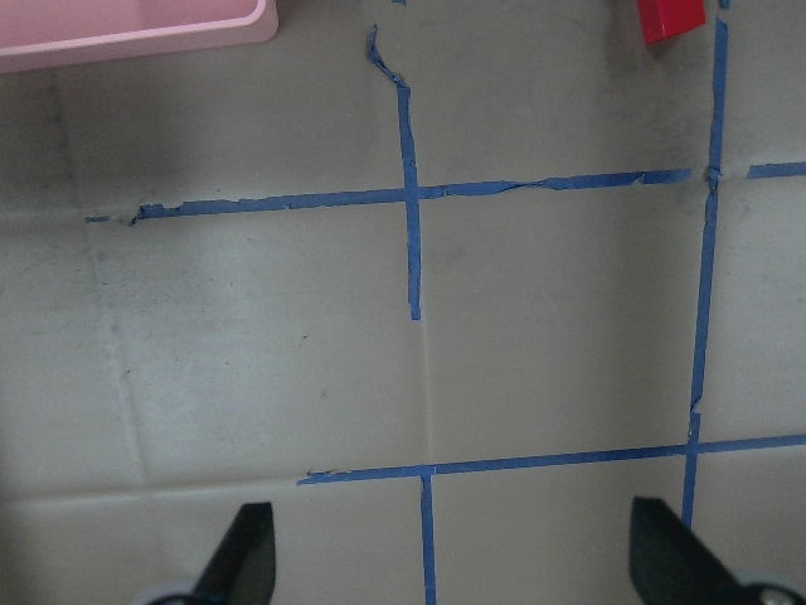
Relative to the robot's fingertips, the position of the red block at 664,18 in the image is higher.
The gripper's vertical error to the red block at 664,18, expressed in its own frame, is 9 in up.
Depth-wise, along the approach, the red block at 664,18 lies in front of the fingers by 10 in.
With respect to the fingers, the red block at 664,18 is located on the right.
